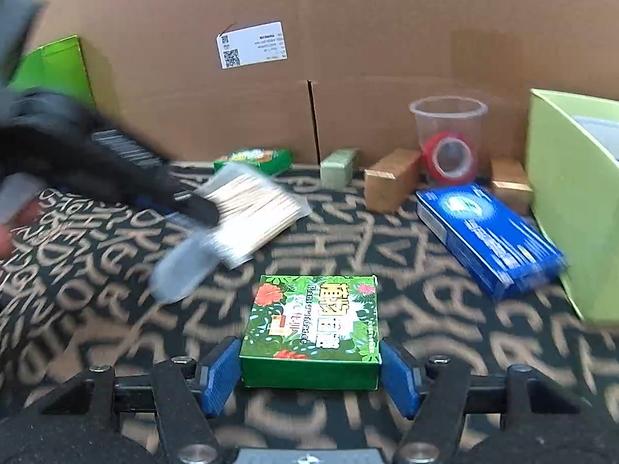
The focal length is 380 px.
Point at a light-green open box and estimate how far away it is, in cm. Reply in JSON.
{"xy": [617, 223], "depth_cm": 12.9}
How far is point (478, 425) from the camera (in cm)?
12.8
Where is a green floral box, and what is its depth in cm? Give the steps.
Pixel: (313, 331)
Opposite edges: (245, 332), (379, 333)
Size in pixels = sqrt((379 - 245)**2 + (333 - 332)**2) = 134 px
Real size ~ 5.0 cm
Depth = focal length * real size / size in pixels = 380 * 5.0 / 134 = 14.2 cm
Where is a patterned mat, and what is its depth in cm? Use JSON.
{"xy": [363, 421], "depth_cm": 14.4}
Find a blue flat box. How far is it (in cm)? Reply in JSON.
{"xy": [485, 234], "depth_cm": 21.9}
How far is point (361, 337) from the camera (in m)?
0.135
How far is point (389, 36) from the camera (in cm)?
29.5
